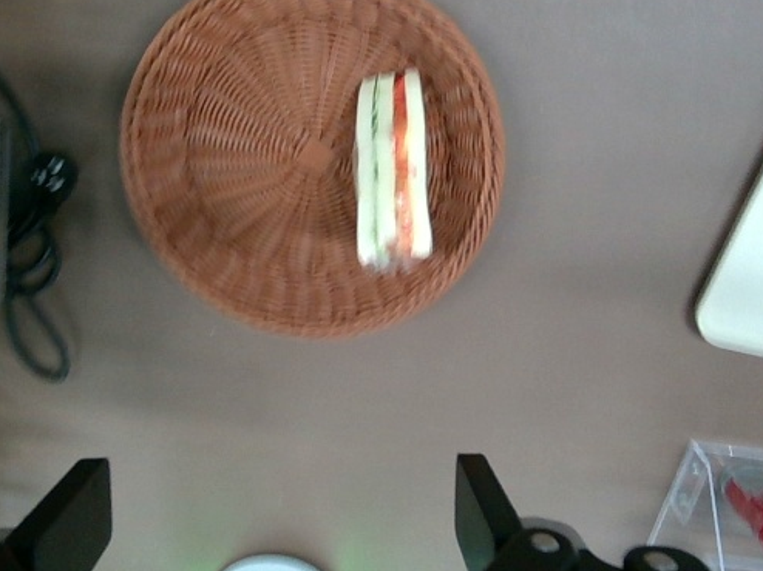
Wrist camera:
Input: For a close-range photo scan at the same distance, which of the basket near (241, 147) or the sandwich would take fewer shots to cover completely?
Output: the sandwich
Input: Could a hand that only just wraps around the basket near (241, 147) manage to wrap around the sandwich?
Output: yes
